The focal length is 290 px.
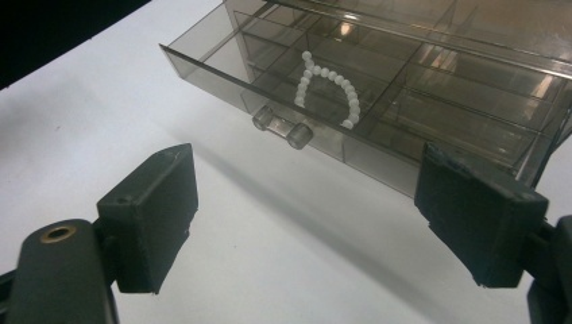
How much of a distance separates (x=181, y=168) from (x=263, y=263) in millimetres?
136

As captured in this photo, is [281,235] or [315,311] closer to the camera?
[315,311]

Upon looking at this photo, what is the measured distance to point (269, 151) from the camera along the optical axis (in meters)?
0.258

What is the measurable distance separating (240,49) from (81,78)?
25.8cm

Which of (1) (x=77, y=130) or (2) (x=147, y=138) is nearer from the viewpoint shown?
(2) (x=147, y=138)

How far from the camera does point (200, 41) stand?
0.716ft

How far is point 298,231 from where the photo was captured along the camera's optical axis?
0.696ft

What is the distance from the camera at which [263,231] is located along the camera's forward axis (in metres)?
0.217

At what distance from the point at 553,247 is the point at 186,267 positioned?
0.669 feet

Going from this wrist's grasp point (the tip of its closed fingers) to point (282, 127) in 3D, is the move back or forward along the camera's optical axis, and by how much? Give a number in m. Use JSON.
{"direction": "forward", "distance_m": 0.045}

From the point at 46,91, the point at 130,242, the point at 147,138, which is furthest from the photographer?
the point at 46,91

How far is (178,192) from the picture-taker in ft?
0.278

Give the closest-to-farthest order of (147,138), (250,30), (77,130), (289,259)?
(289,259)
(250,30)
(147,138)
(77,130)

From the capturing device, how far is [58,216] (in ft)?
0.832

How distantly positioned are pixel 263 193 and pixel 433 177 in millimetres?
160

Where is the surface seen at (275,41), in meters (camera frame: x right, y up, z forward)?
(-0.007, 0.093, 0.226)

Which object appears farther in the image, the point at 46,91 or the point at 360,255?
the point at 46,91

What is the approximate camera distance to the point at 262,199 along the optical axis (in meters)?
0.232

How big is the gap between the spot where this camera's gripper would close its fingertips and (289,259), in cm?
10.8

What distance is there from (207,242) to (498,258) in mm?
188

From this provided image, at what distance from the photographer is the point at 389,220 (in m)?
0.206

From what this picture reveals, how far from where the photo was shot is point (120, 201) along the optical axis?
0.067m

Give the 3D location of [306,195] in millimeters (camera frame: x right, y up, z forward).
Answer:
(17, -26, 228)

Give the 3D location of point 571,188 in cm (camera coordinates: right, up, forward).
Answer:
(19.4, -1.8, 19.8)

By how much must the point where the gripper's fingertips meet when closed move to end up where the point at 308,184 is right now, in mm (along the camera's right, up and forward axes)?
(9, -11, 121)

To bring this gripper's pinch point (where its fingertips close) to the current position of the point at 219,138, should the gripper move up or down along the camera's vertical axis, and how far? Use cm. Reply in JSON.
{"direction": "up", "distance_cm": 2.9}
